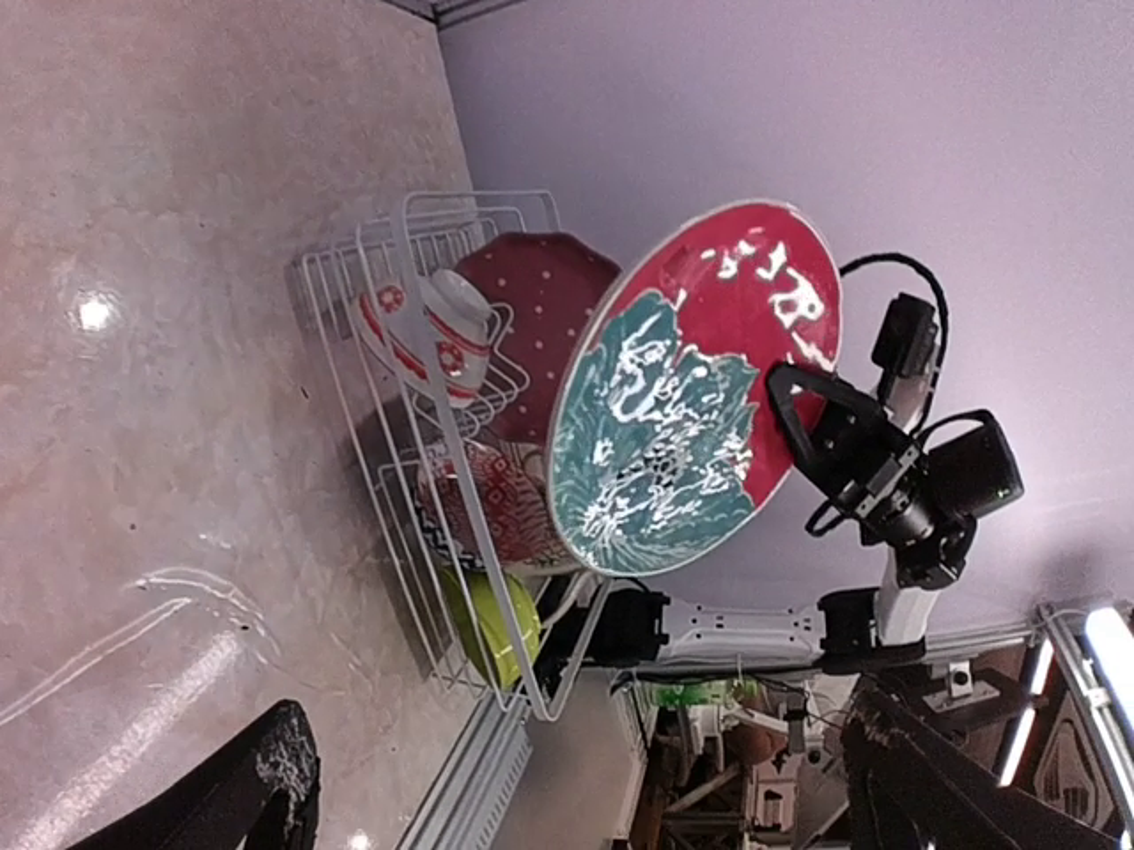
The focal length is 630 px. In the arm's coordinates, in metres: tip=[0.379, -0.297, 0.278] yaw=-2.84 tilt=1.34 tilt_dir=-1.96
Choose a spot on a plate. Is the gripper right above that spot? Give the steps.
Plate: pixel (670, 452)
Where the gripper would land: left of the picture
Offset right in the picture ≈ 0.212 m
Offset up in the picture ≈ 0.125 m
Picture right, in the arm's axes = (cos(yaw), sin(yaw)) = (cos(-2.84), sin(-2.84)) = (-0.955, -0.297)
Picture up, in the arm's axes = (-sin(yaw), cos(yaw)) = (0.297, -0.955)
Move = offset right × picture right + offset up × picture up = 0.212 × (-0.955, -0.297) + 0.125 × (0.297, -0.955) = (-0.165, -0.182) m
Target = tip + move = (0.379, -0.297) + (-0.165, -0.182) = (0.214, -0.479) m
Length of the move = √((-0.165)² + (-0.182)²) = 0.246 m
Lined up (within 0.02 m)? 0.246 ≥ 0.02, so no
